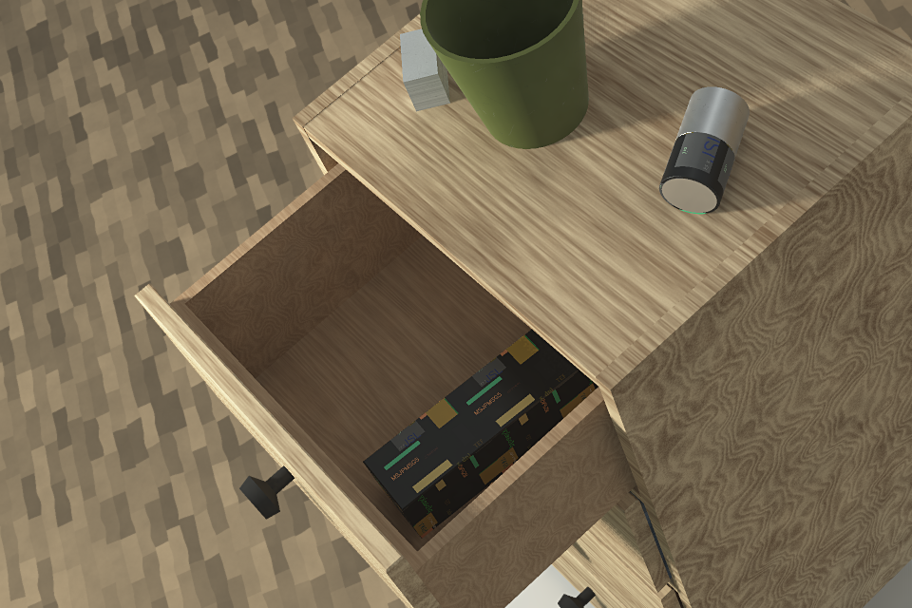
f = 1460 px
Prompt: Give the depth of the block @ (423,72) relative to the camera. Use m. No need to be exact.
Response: Close to 0.9 m.

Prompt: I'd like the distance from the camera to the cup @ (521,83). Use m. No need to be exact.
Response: 0.8 m.

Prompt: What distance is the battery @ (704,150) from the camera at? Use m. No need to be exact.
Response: It's roughly 0.8 m from the lens.

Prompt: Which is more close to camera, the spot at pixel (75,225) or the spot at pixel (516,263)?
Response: The spot at pixel (516,263), I think.

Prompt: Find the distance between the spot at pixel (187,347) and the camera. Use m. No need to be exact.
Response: 0.8 m.

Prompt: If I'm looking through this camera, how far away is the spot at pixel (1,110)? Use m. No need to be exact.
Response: I'd say 3.2 m.

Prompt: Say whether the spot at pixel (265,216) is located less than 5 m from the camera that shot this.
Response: yes

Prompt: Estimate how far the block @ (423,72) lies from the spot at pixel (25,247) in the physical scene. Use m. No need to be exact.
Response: Looks like 2.3 m.

